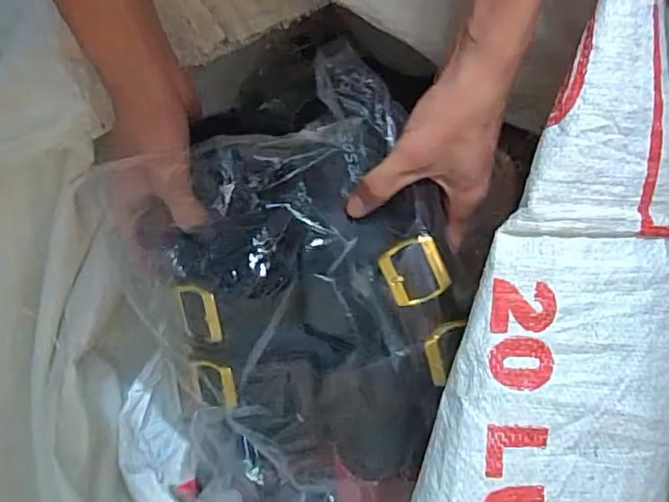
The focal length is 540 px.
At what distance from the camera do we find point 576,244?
0.892ft

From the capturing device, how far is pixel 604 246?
274mm

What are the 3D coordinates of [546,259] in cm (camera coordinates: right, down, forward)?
(11.0, 0.4, 27.0)

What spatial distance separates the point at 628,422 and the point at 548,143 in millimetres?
154

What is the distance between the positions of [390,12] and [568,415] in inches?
10.86

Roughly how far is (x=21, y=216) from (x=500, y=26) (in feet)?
1.173

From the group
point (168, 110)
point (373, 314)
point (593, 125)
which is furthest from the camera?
point (168, 110)

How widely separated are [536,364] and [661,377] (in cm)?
7.3

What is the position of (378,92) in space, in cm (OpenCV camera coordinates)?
(2.9, -10.2, 34.5)

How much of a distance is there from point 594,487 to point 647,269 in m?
0.119

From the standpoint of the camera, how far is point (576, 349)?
0.885 ft

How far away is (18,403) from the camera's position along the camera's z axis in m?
0.483

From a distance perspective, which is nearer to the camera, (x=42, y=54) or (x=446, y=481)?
(x=446, y=481)

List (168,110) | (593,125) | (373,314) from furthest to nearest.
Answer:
(168,110), (373,314), (593,125)

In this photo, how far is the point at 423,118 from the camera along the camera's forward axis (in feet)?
1.018

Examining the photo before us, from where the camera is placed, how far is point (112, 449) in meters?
0.408

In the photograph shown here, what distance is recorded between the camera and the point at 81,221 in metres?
0.406

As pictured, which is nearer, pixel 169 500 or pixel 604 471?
pixel 604 471

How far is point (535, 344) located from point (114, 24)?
0.298 m

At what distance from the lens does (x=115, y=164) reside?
0.339 meters

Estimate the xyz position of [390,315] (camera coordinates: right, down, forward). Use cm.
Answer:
(3.3, 3.8, 31.2)

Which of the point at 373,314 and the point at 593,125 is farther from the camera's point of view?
the point at 373,314

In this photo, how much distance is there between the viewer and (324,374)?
0.293 metres
